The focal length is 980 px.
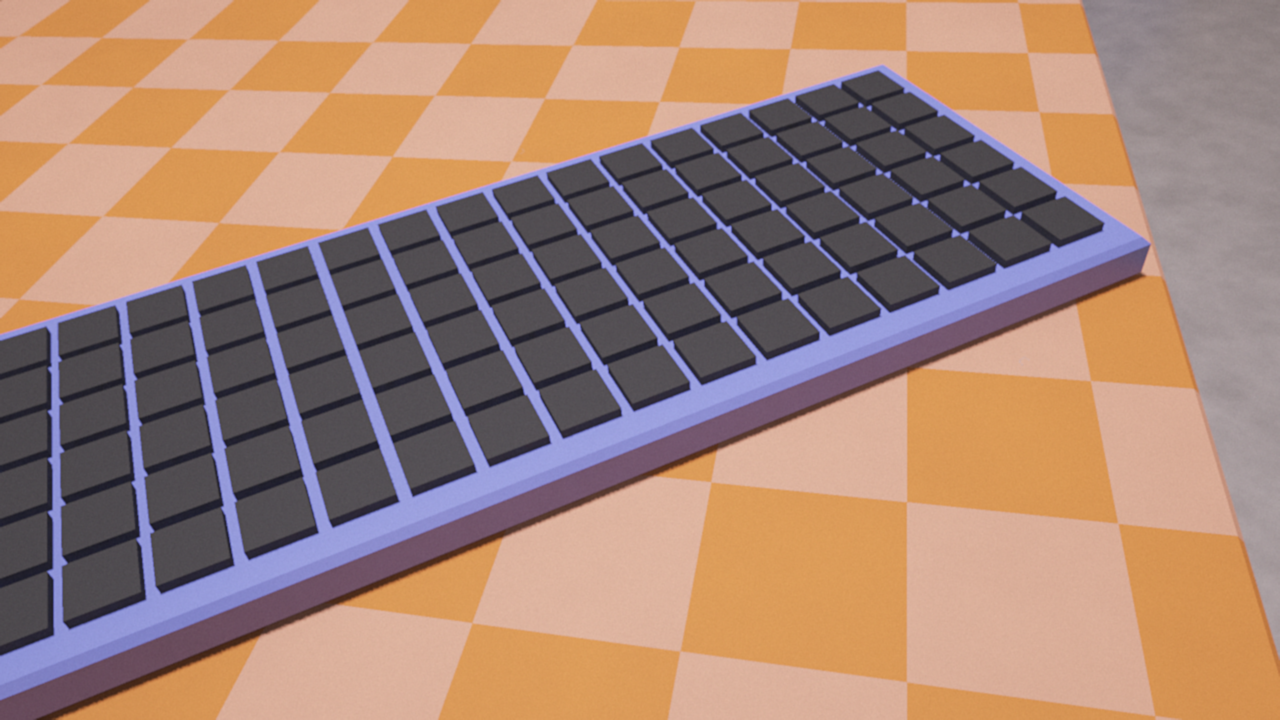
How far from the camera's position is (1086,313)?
0.278 metres

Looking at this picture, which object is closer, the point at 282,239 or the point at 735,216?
the point at 735,216

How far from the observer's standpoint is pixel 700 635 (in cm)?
21.3

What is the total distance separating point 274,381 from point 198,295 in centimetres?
5.1

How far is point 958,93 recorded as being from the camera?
0.373m

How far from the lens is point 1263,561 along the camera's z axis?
0.986 m

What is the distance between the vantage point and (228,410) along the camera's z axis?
251 mm

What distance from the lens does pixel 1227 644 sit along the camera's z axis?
202mm

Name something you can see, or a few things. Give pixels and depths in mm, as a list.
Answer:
- keyboard (493, 364): 256 mm

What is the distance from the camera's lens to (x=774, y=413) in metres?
0.253

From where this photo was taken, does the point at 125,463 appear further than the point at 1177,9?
No

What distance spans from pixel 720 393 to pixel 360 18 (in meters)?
0.319

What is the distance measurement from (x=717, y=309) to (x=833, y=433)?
0.047 metres

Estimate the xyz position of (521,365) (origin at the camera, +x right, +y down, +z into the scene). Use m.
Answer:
(-0.031, 0.001, 0.259)

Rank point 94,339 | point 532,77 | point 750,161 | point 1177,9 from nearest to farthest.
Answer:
point 94,339, point 750,161, point 532,77, point 1177,9

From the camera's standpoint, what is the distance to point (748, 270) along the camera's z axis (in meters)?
0.277

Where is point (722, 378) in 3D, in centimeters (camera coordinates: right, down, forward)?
(2.1, 0.5, 25.0)

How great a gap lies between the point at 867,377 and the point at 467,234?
128mm
